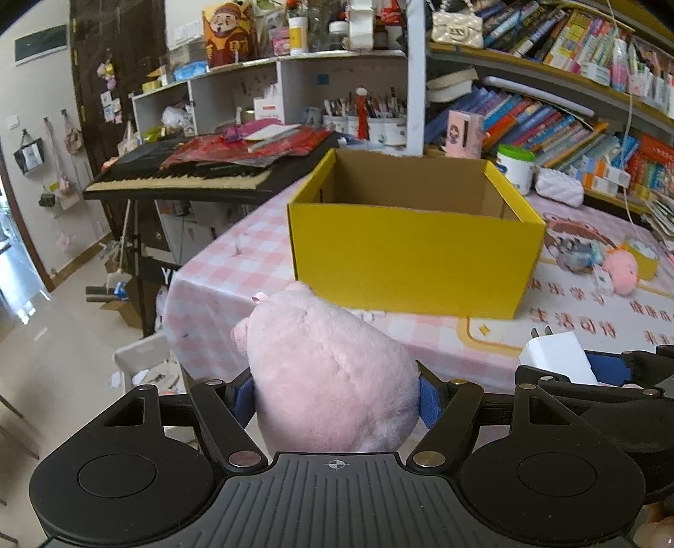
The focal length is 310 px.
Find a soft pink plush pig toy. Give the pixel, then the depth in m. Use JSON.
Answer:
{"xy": [333, 375], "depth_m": 0.107}

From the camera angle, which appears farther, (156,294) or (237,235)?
(156,294)

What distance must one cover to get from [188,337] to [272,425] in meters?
0.415

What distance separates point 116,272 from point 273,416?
1543 millimetres

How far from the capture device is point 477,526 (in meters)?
0.039

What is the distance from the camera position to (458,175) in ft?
1.412

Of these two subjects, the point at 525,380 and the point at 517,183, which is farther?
the point at 517,183

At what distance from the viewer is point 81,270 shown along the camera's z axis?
1.819 m

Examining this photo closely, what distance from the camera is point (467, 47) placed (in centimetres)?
52.7

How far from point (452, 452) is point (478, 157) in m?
0.719

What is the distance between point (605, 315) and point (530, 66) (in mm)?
624

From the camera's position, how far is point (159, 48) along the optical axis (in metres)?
1.029

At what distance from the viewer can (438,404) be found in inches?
3.91

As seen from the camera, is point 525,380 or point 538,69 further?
point 538,69

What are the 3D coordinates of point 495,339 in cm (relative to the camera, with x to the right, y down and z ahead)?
(16.0, 5.0, 29.2)

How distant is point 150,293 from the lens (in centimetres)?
126.9

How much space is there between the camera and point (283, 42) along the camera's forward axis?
0.720 m

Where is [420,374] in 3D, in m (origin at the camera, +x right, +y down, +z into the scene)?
(0.033, 0.034, 0.122)
